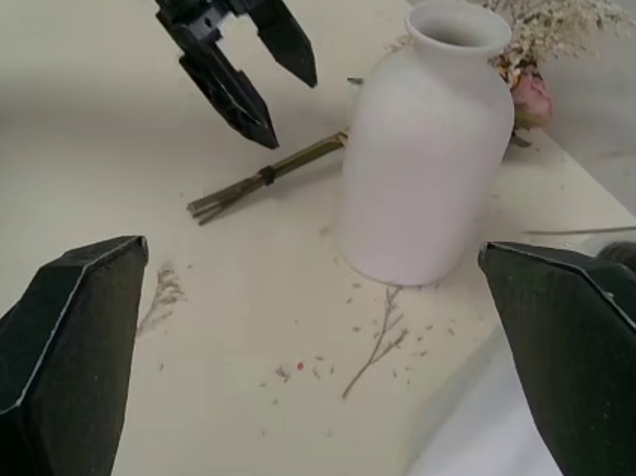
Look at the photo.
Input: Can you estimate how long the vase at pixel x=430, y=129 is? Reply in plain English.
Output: Looks like 15.0 cm.
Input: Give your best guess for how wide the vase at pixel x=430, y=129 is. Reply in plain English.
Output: I'd say 7.4 cm.
